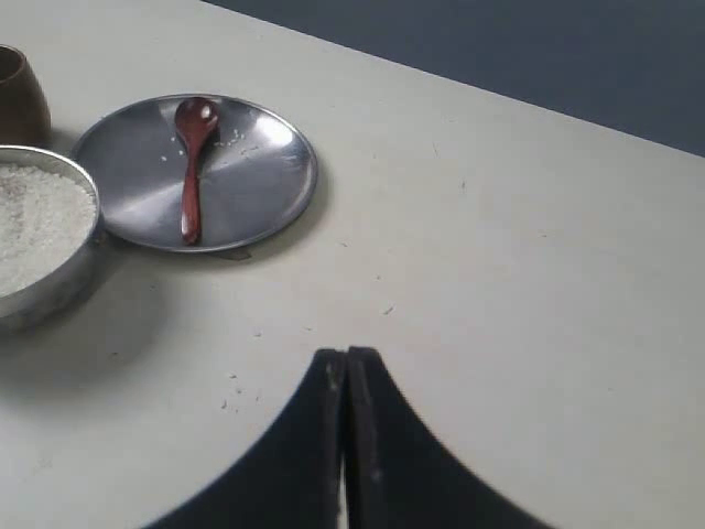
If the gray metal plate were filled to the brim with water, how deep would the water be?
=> about 0.5 inches
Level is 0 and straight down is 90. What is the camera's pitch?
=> about 49 deg
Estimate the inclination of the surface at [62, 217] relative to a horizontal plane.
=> about 18 deg
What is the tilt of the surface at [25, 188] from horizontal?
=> about 19 deg
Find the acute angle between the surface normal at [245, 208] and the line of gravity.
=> about 4 deg
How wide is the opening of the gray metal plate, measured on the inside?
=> about 7.1 inches
